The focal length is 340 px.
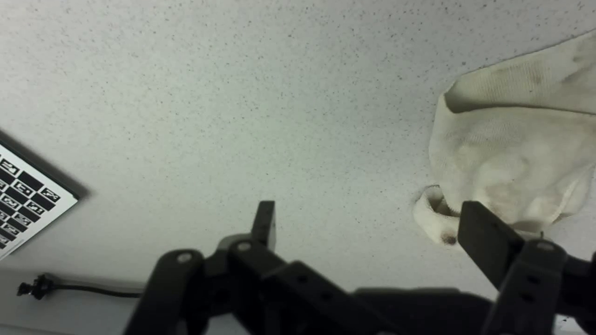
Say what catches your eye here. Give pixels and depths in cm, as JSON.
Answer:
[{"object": "stained towel", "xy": [522, 149], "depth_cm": 30.6}]

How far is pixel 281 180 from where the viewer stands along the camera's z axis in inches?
15.85

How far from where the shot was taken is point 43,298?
0.671 meters

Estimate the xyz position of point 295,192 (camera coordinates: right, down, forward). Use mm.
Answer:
(-4, 29, 413)

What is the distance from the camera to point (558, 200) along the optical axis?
0.351m

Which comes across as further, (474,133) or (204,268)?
(474,133)

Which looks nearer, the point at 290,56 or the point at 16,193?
the point at 290,56

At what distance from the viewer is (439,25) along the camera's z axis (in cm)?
25.2

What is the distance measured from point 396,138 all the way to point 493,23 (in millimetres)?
123

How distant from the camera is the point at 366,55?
27.7 centimetres

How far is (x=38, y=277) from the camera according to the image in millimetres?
666

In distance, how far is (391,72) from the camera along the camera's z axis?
0.930ft

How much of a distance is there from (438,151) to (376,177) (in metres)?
0.070

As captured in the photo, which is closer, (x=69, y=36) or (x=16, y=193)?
(x=69, y=36)

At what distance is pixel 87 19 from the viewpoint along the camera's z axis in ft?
0.974

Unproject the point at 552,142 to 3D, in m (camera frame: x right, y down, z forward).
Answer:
(0.220, -0.023, 0.297)

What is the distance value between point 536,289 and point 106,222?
1.856 ft

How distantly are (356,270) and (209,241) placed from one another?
22.9 cm
